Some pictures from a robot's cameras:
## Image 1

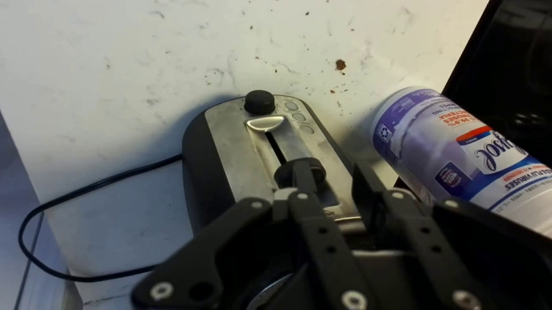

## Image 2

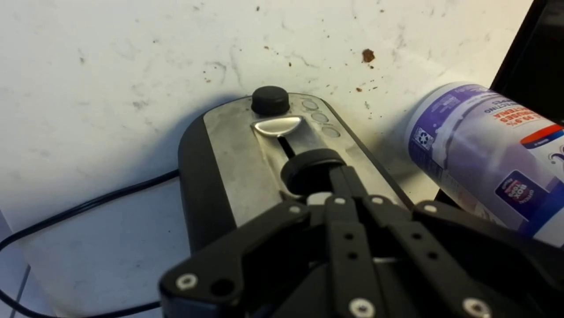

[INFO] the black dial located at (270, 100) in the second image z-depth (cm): 23
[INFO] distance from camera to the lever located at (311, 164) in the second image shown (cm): 17
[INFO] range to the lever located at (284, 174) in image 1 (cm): 23
